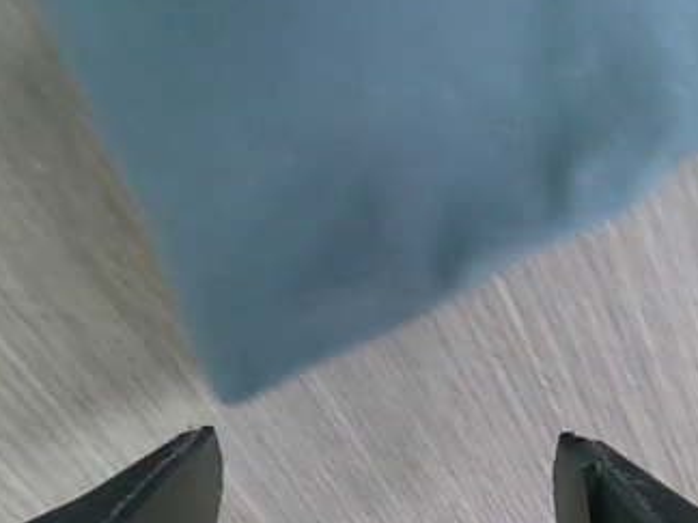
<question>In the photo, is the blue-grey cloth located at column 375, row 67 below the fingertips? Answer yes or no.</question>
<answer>No</answer>
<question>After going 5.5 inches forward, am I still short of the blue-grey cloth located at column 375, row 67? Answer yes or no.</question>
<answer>No</answer>
